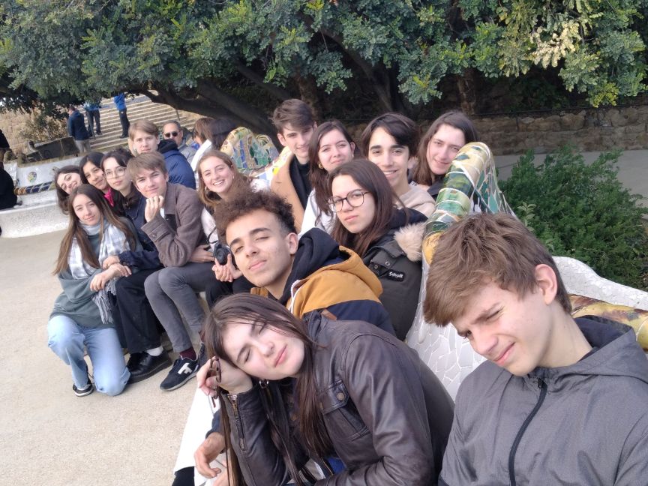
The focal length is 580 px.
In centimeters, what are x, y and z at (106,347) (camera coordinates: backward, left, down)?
(-388, 147, 71)

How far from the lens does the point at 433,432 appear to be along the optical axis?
5.58 ft

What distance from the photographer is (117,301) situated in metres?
3.88

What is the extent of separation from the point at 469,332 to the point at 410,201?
68.4 inches

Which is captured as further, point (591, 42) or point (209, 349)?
point (591, 42)

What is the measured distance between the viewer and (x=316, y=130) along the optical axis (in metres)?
3.49

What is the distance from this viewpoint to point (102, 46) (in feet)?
16.0

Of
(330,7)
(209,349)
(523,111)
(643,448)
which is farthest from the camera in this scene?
(523,111)

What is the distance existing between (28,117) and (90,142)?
8.53ft

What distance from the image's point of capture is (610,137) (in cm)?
810

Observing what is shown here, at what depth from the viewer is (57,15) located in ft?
15.7

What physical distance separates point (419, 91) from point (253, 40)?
1516 mm

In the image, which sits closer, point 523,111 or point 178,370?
point 178,370

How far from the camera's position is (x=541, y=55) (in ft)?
15.2

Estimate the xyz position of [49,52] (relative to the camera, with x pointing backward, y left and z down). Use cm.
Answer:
(-507, 243, -168)

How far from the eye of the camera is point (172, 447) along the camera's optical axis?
3213 millimetres

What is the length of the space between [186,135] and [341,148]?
5.02 meters

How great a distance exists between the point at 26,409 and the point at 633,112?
7958 millimetres

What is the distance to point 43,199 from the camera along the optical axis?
29.5 ft

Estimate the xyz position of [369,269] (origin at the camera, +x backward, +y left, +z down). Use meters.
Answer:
(-2.27, -0.18, 0.11)

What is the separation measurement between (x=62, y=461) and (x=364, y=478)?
241cm

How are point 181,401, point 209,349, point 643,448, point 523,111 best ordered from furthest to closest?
point 523,111
point 181,401
point 209,349
point 643,448

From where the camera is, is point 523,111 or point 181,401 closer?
point 181,401
